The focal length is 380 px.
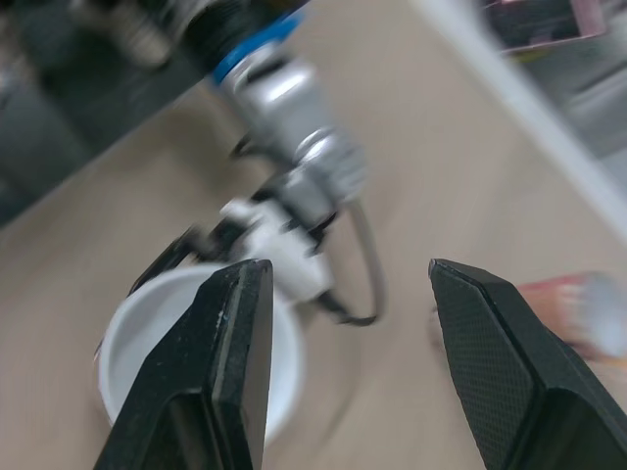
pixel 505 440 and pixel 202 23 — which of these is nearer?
pixel 505 440

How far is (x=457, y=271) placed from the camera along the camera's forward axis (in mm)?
88

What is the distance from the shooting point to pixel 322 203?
0.249m

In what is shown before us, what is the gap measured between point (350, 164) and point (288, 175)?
4.6 centimetres

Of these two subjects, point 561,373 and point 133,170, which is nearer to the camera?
point 561,373

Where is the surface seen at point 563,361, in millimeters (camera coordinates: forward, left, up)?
(61, -40, -21)

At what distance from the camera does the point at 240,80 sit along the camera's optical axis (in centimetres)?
24.7

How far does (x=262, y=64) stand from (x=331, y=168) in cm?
8.0

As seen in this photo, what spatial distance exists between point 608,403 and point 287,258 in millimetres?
155

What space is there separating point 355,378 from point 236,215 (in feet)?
0.581

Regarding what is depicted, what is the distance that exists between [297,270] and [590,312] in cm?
22.0

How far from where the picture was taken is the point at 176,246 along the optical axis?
0.733ft

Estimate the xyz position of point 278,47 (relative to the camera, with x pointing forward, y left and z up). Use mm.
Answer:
(251, 23, 122)

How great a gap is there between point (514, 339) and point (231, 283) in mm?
53

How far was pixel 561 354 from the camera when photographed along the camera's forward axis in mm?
62

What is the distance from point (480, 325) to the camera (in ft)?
0.240

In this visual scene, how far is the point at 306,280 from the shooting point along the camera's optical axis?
20.5 cm

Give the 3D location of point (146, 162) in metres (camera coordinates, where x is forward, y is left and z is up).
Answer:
(0.284, 0.124, 0.054)

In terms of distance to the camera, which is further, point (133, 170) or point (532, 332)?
point (133, 170)

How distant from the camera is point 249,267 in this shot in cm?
8.7

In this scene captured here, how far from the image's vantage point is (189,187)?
0.294 metres
